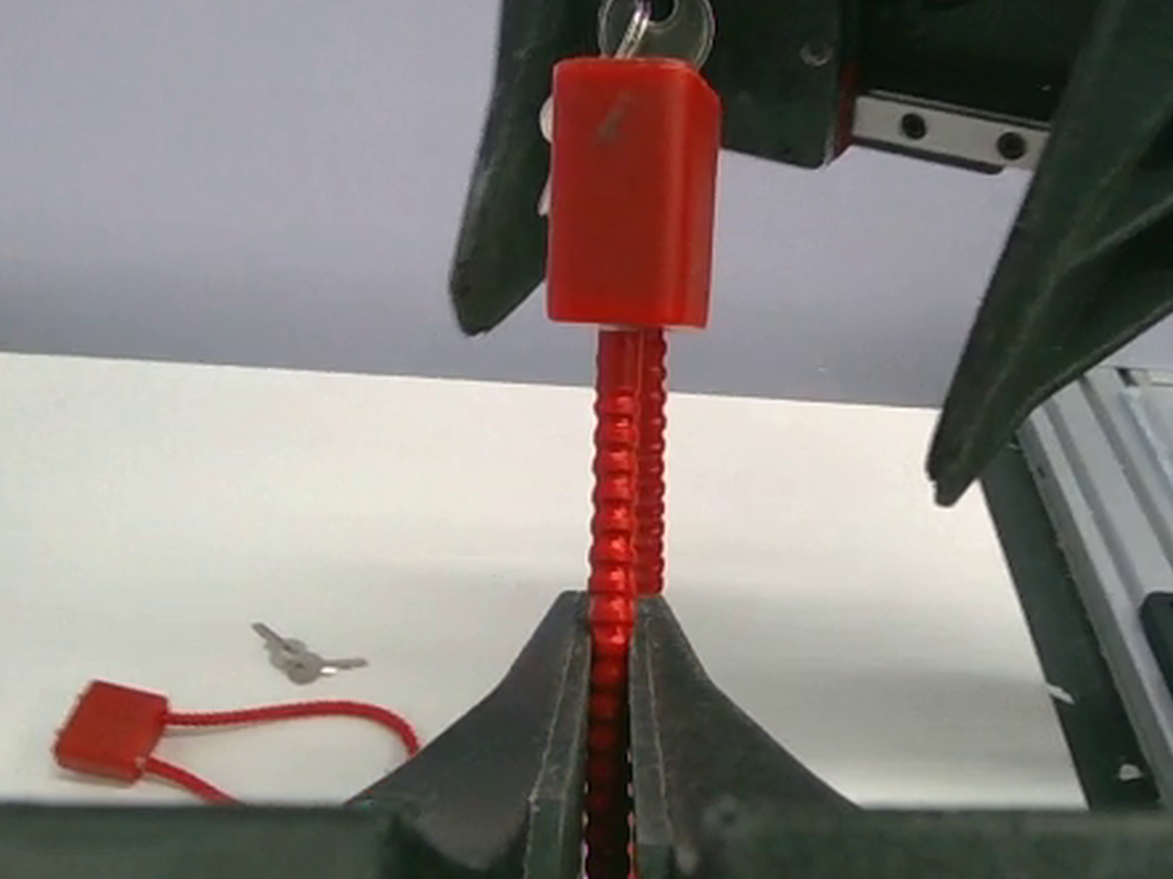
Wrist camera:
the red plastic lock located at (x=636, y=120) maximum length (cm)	3.0
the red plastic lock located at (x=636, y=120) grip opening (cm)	1.9
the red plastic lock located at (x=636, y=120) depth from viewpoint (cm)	11.7
